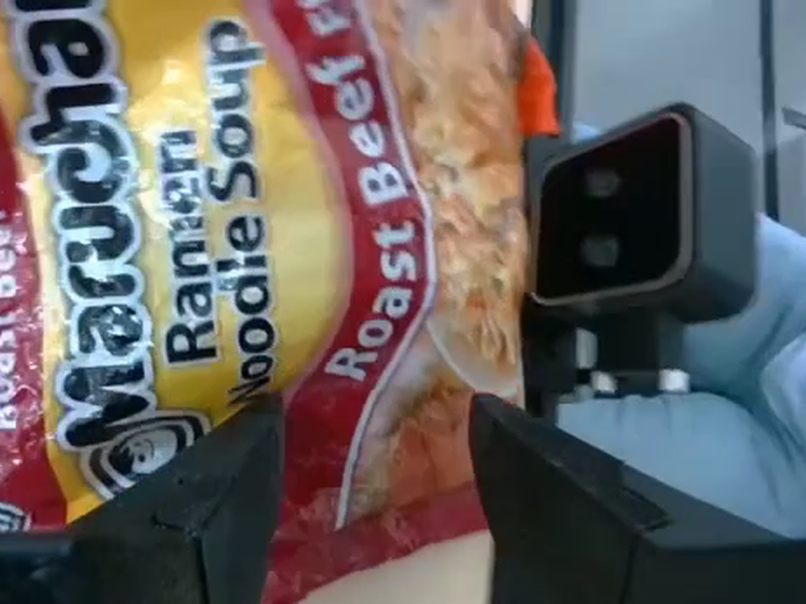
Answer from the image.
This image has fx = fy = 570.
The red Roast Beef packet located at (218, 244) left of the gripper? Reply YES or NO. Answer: YES
